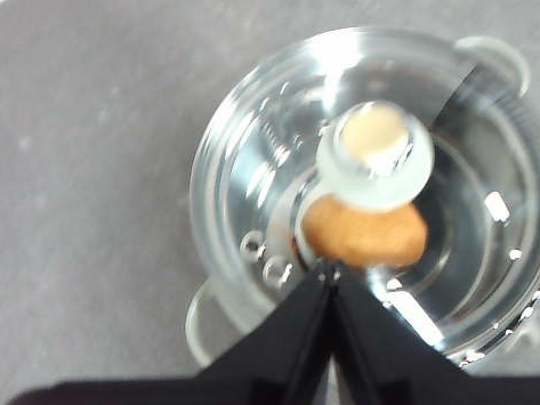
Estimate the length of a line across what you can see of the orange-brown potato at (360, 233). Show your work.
Actual size ≈ 9.0 cm
Edge pixels: (302, 227), (426, 240)
Size in the image = sqrt((426 - 302)^2 + (240 - 227)^2) = 125 px
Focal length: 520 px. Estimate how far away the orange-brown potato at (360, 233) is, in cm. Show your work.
Depth = focal length * actual size / size in the image = 520 * 9.0 / 125 = 37.4 cm
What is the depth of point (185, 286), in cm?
47.0
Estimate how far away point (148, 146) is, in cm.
53.2
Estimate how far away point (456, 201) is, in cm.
44.1
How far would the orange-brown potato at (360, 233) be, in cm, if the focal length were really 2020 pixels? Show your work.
Depth = focal length * actual size / size in the image = 2020 * 9.0 / 125 = 145.4 cm
